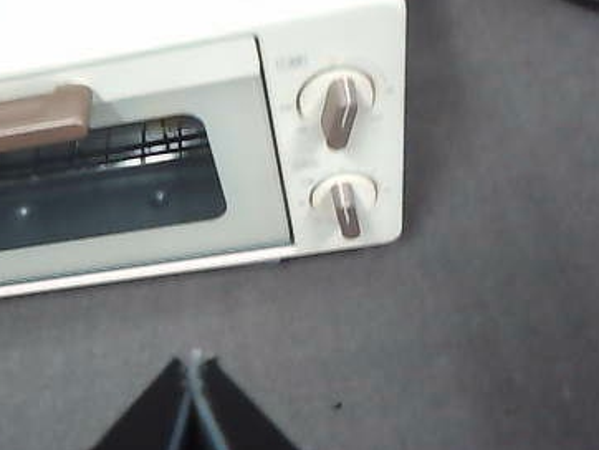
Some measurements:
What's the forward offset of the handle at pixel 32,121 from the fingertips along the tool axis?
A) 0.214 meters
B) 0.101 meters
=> A) 0.214 meters
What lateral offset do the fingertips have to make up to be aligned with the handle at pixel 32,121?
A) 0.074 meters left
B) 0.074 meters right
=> A) 0.074 meters left
